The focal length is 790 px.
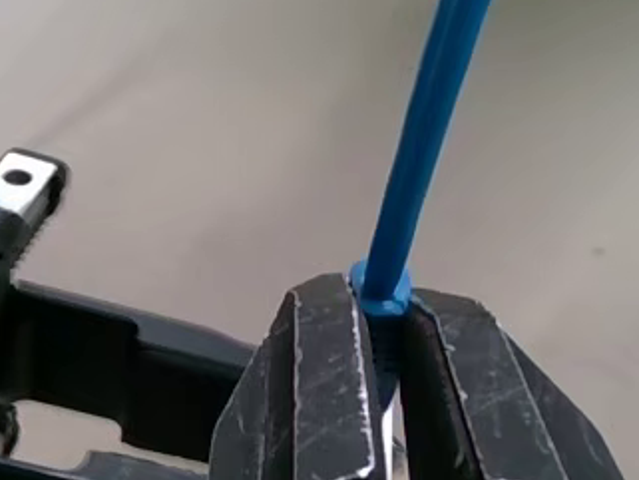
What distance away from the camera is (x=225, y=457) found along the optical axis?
0.068m

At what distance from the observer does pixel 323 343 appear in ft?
0.260

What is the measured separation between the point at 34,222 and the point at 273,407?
8.9 cm

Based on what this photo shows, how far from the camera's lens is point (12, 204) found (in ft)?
0.458

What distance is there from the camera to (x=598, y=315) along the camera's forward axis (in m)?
0.142

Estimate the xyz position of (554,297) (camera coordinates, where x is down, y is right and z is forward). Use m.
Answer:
(0.011, 0.044, 0.148)

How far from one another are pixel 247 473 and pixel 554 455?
0.026 m

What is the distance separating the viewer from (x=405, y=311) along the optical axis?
0.091 m

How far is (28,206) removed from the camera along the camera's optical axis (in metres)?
0.141

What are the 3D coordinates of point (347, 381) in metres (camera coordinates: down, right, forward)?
(0.013, 0.003, 0.073)

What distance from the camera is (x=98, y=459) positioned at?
12.3cm

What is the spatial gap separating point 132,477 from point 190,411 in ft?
0.061

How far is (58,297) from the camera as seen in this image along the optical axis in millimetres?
132

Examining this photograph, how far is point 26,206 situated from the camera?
141 mm

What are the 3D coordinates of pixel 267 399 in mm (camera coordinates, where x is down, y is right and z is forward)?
(15, -5, 73)

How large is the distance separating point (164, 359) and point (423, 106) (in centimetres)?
7.0
